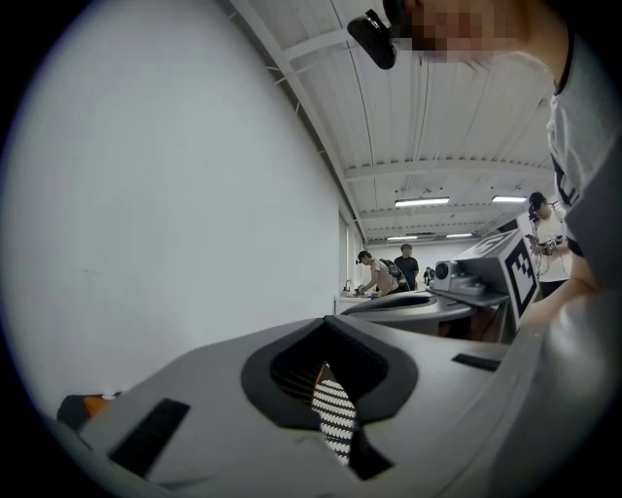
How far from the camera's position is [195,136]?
1.386ft

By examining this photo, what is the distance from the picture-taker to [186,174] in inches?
16.70
